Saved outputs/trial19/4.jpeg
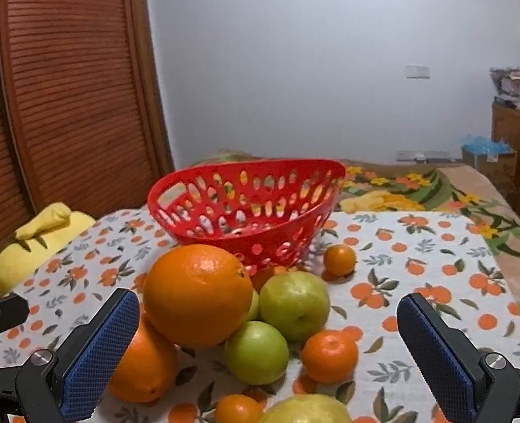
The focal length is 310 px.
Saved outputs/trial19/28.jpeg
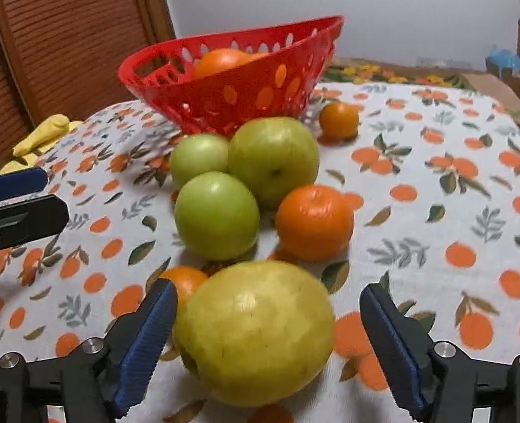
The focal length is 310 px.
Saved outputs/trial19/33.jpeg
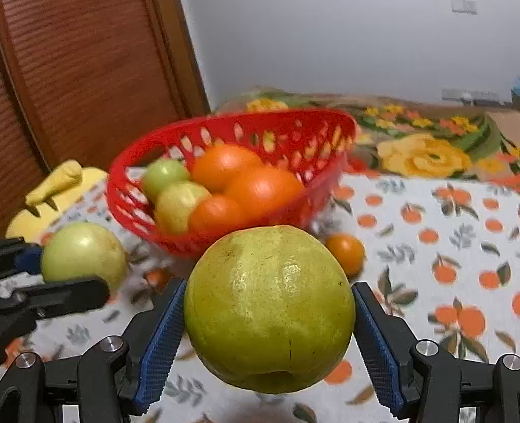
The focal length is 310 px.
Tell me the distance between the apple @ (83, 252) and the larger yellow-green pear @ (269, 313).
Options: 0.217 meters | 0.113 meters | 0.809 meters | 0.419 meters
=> 0.113 meters
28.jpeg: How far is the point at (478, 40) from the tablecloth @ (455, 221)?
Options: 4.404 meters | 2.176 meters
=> 2.176 meters
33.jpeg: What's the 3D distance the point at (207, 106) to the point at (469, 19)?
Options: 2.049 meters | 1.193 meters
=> 2.049 meters
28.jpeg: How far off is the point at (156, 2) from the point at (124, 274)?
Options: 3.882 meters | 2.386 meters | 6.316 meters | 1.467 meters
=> 2.386 meters
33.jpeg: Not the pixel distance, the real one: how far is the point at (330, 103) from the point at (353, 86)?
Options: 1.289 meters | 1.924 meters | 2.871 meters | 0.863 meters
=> 0.863 meters
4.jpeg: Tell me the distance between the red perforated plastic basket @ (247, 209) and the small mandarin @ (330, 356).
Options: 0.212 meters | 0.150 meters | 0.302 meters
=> 0.302 meters
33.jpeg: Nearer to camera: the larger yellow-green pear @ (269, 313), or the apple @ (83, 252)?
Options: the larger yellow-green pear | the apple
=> the larger yellow-green pear
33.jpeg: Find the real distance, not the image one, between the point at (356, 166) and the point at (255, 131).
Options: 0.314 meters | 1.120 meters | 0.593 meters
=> 0.593 meters
